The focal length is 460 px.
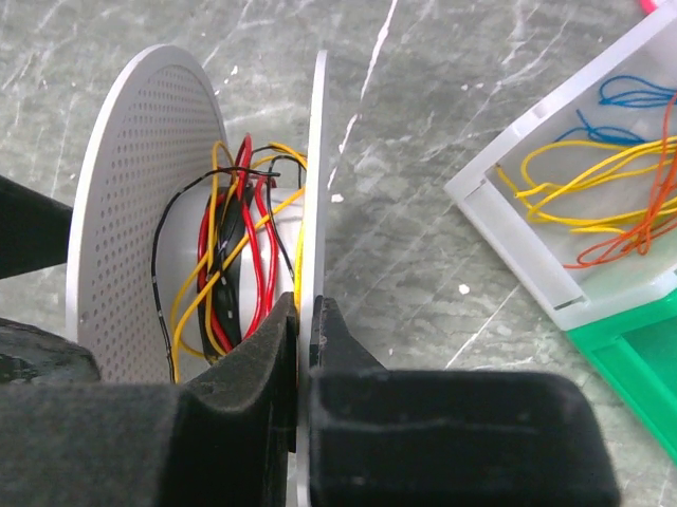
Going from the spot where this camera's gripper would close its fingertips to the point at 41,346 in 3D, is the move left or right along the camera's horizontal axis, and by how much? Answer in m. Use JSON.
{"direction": "left", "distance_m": 0.063}

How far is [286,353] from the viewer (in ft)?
0.310

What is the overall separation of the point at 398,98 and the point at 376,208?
8.3cm

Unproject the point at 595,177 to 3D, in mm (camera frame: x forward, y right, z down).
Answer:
(316, 175, -52)

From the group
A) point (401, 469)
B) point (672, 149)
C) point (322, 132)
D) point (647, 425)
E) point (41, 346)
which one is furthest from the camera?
point (672, 149)

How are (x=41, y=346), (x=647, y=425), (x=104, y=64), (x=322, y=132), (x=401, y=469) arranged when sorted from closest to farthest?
1. (x=401, y=469)
2. (x=41, y=346)
3. (x=322, y=132)
4. (x=647, y=425)
5. (x=104, y=64)

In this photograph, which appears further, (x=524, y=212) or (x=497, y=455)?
(x=524, y=212)

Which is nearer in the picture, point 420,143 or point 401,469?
point 401,469

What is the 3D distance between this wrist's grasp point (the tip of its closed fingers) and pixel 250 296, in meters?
0.044

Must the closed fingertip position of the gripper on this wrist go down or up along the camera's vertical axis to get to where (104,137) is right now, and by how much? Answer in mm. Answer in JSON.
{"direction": "up", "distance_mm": 52}

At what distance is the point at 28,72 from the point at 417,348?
1.271ft

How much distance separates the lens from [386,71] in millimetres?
340

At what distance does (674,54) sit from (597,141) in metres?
0.067

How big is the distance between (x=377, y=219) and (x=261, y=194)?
0.152 meters

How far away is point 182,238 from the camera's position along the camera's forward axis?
0.616 feet

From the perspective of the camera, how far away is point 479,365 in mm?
327

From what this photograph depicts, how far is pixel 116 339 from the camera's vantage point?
14.4 cm

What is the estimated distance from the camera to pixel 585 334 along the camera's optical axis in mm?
282

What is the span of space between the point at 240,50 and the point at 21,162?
0.674 ft

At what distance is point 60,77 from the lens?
0.370m

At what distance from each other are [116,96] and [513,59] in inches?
11.32

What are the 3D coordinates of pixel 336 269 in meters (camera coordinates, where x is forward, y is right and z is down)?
(0.340, -0.002, 0.012)

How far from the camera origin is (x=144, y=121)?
0.156 m

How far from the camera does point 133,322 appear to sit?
157 mm

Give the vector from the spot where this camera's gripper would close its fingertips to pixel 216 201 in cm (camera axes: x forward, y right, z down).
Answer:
(4.6, -4.3, -4.0)

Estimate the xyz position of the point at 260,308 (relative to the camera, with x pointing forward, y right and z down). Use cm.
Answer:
(18.1, -3.1, 2.2)

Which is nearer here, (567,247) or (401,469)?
(401,469)
